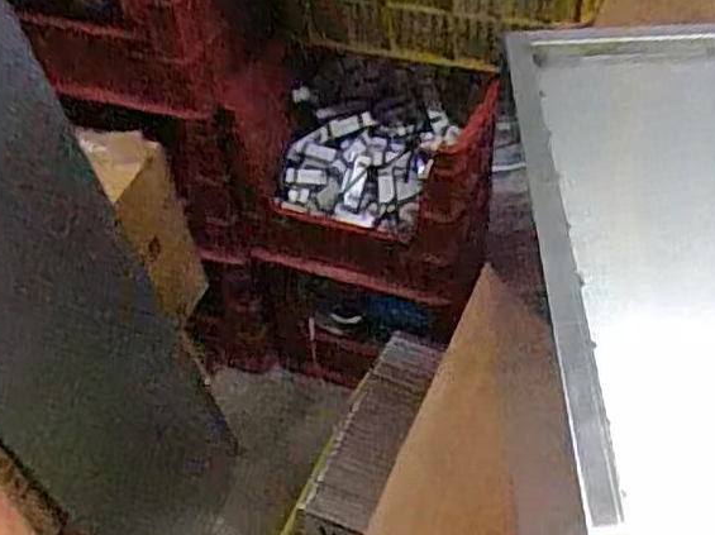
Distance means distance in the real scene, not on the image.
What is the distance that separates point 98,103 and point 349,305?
23.20 inches

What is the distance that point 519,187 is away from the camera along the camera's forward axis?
1400mm

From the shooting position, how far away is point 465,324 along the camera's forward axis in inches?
33.38

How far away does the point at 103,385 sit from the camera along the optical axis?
1.616 meters

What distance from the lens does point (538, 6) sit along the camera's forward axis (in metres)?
1.273

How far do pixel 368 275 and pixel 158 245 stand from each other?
38.1 centimetres

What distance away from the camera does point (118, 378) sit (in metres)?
1.612

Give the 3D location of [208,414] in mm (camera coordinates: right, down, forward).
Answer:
(-293, 288, 1611)

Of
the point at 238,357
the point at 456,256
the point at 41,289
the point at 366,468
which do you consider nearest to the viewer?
the point at 366,468

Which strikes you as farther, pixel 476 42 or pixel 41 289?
pixel 41 289

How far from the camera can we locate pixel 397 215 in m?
1.395

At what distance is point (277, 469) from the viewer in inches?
64.33

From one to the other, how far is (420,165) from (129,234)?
20.64 inches

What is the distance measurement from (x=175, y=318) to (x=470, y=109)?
0.667m

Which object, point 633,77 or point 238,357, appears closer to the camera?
point 633,77

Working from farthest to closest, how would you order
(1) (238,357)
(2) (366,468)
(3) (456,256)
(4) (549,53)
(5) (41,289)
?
(1) (238,357)
(5) (41,289)
(3) (456,256)
(2) (366,468)
(4) (549,53)

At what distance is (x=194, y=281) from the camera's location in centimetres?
153.8

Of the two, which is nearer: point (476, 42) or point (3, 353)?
point (476, 42)

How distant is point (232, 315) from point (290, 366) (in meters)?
0.166

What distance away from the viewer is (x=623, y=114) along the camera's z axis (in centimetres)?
74.5

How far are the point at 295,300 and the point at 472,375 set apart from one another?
0.856 metres

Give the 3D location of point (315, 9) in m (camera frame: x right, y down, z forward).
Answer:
(-0.072, -0.446, 1.424)

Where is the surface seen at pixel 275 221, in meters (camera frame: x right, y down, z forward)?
(-0.149, -0.083, 1.492)
